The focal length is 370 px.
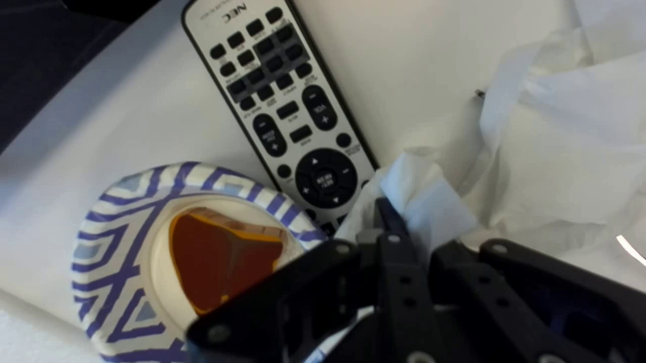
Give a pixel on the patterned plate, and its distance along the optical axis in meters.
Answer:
(111, 247), 0.184 meters

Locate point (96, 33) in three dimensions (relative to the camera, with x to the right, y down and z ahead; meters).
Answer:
(-0.121, -0.079, 0.196)

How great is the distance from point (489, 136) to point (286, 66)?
96 mm

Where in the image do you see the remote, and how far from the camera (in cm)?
(294, 115), 17.7 cm

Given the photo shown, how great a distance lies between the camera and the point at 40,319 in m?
0.236

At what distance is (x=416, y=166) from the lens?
0.498 ft

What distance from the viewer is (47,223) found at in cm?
23.1

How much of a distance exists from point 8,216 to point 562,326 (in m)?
0.295

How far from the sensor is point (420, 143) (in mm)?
188

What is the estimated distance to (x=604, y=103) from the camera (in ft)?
0.427

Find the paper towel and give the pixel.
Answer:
[544,164]

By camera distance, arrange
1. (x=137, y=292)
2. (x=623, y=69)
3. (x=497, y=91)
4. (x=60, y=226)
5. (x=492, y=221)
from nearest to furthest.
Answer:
(x=623, y=69) → (x=497, y=91) → (x=492, y=221) → (x=137, y=292) → (x=60, y=226)

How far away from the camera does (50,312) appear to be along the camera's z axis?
9.65 inches

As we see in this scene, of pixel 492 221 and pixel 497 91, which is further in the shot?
pixel 492 221

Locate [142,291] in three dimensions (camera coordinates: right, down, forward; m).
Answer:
(-0.100, 0.059, 0.201)

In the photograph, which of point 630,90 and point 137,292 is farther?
point 137,292

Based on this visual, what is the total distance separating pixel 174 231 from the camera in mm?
192

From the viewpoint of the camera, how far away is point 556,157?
15.1 cm

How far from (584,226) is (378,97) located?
0.361ft

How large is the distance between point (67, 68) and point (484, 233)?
236mm
